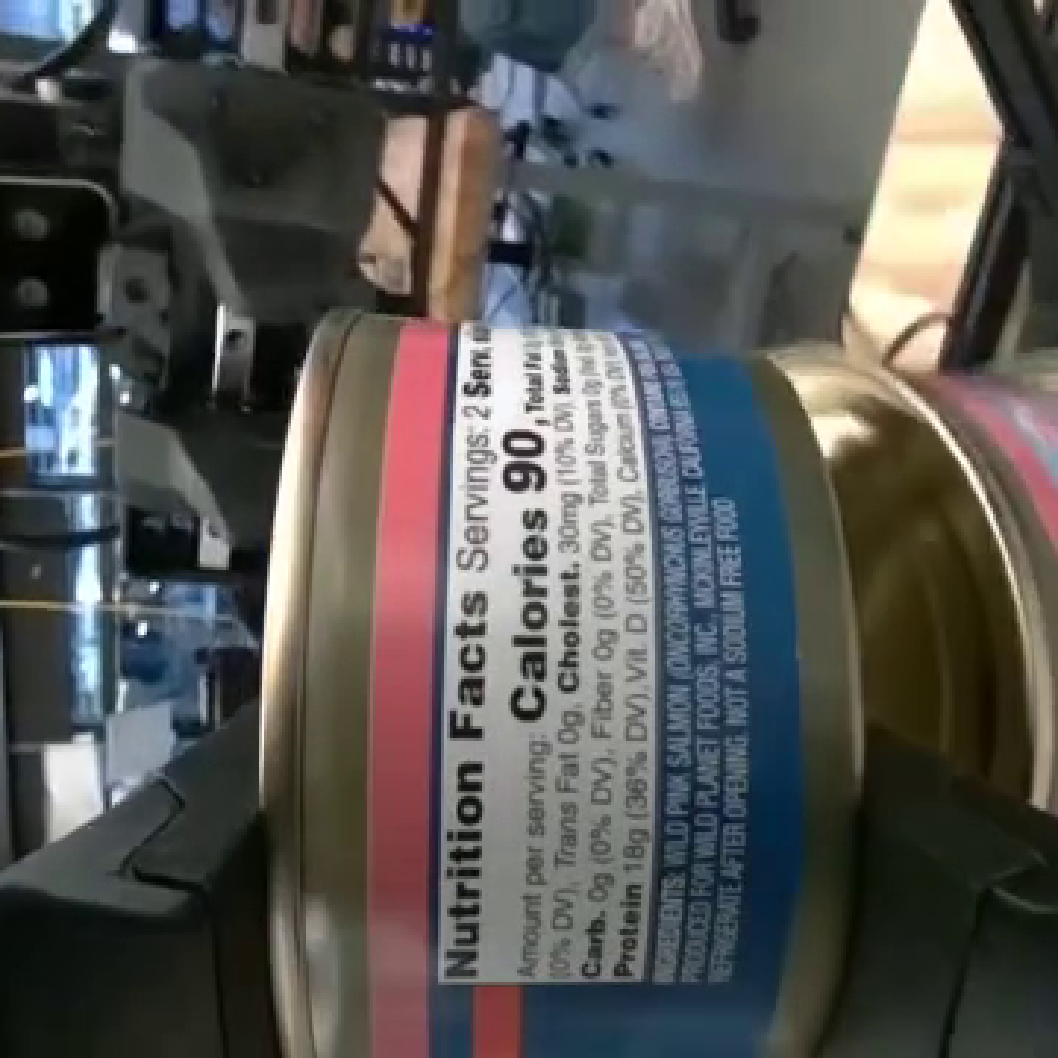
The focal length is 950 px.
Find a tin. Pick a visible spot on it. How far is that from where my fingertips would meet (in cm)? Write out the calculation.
Where the fingertips would meet: pixel (520, 705), depth ≈ 11.0 cm
Tin: pixel (562, 715), depth ≈ 7.0 cm
Ahead = object depth - fingertip depth = 7.0 - 11.0 = -4.0 cm
Right of the fingertips ≈ -0.1 cm
Down from the fingertips ≈ -0.6 cm
Straight-line distance = √(ahead² + right² + down²) = √((-4.0)² + (-0.1)² + (-0.6)²) = 4.0 cm
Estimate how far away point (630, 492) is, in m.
0.076
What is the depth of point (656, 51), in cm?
245.2
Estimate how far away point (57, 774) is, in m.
4.108
